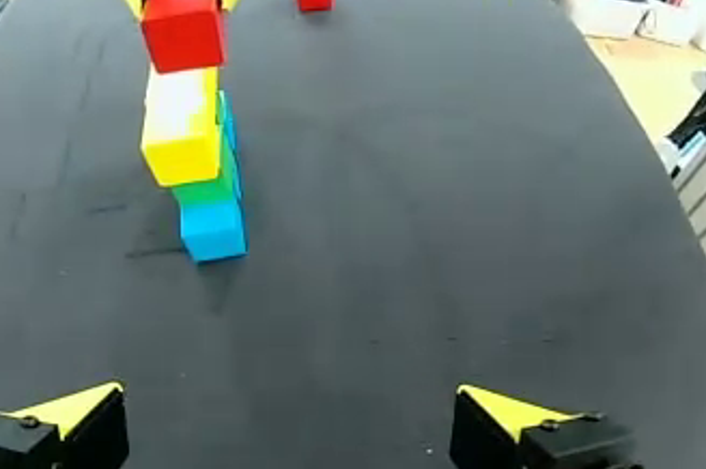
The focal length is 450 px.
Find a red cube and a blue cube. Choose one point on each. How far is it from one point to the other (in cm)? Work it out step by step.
Red cube: pixel (184, 22), depth ≈ 16.1 cm
Blue cube: pixel (212, 226), depth ≈ 24.0 cm
Gap in the image plane ≈ 8.0 cm
Depth gap = 24.0 − 16.1 = 7.9 cm
Distance = √(gap in the image plane² + depth gap²) = √(8.0² + 7.9²) = 11.2 cm
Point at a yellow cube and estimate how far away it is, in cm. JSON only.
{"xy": [184, 140], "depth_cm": 19.4}
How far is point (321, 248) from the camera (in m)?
0.26
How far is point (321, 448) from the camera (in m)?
0.20
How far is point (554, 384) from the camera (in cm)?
20.1
